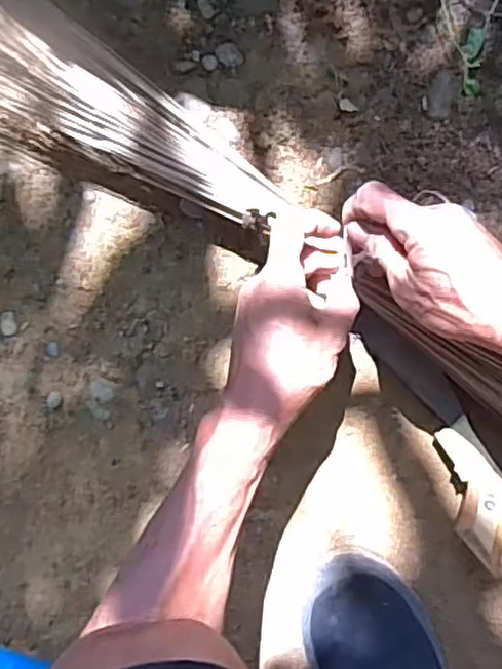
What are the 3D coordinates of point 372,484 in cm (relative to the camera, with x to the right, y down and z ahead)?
(11.0, 13.2, 57.8)

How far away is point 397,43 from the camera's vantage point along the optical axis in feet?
1.798

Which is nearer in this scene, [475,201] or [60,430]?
[475,201]

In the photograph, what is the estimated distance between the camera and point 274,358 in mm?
441

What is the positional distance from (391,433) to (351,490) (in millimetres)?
63

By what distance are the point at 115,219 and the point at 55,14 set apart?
0.580 feet

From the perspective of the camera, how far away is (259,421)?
17.22 inches

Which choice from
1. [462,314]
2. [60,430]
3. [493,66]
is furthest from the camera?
[60,430]

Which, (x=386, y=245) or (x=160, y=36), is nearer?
(x=386, y=245)

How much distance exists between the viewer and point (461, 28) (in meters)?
0.538

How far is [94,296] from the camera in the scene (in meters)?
0.615

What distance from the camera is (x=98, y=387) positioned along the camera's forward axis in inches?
23.95

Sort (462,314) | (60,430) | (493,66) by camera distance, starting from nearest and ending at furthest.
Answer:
(462,314)
(493,66)
(60,430)

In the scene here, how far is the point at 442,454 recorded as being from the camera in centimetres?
55.3

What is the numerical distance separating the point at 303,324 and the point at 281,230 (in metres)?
0.069

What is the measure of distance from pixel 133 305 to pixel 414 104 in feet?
1.008

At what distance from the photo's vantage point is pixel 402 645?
0.536m

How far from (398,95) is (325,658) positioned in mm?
496

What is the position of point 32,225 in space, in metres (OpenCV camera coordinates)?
(-0.192, -0.100, 0.619)

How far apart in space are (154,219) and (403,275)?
10.35 inches

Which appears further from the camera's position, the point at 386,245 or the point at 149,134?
the point at 149,134

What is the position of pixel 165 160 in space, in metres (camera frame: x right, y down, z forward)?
(-0.066, -0.144, 0.546)

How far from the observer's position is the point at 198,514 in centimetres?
41.9
